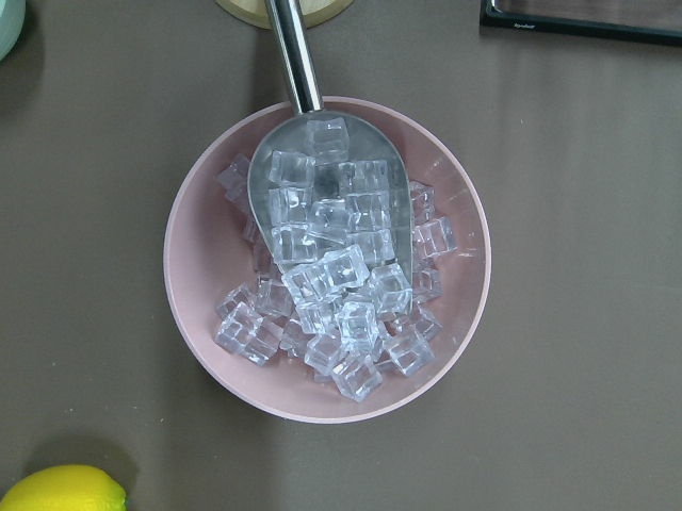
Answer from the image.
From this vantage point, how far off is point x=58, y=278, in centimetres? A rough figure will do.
39 cm
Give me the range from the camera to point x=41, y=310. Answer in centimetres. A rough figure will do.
39 cm
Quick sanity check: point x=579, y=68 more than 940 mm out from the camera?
No
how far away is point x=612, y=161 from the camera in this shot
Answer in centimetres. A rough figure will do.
40 cm
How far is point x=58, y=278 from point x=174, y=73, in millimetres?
188 mm
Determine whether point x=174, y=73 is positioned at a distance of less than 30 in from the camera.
Yes
